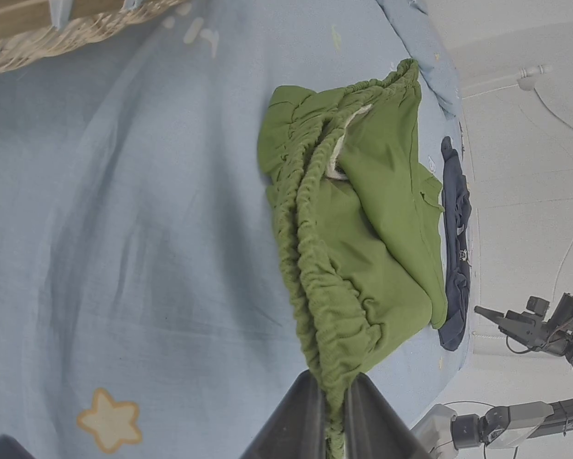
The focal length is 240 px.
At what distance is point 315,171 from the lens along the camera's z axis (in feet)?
0.388

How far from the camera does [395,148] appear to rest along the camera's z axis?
0.873ft

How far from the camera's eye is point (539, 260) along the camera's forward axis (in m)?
0.570

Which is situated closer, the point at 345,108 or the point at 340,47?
the point at 345,108

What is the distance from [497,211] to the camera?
75.0cm

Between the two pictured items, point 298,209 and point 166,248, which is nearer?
point 298,209

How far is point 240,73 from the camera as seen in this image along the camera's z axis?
0.171 metres

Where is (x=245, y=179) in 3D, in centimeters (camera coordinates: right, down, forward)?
(-2.9, -3.5, 16.8)

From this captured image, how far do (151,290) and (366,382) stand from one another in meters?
0.114

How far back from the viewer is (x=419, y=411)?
343 millimetres

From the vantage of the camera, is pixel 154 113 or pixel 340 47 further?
pixel 340 47

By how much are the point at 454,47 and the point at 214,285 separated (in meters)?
2.065

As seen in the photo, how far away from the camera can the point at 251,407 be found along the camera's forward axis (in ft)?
0.470

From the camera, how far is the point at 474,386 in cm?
60.5

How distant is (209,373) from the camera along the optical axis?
0.131 m

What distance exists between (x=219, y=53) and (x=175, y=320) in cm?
18.4

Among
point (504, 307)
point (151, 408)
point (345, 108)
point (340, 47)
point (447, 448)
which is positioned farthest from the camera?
point (504, 307)

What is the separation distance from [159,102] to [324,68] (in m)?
0.196

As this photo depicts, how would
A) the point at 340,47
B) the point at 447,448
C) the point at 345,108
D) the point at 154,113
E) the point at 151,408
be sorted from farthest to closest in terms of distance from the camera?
1. the point at 447,448
2. the point at 340,47
3. the point at 345,108
4. the point at 154,113
5. the point at 151,408

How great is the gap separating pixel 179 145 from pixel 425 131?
0.563m

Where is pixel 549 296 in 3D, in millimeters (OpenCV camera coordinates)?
(927, 229, 509)

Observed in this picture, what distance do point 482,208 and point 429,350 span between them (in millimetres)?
775

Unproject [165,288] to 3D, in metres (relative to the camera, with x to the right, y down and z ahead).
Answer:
(-0.068, 0.031, 0.126)
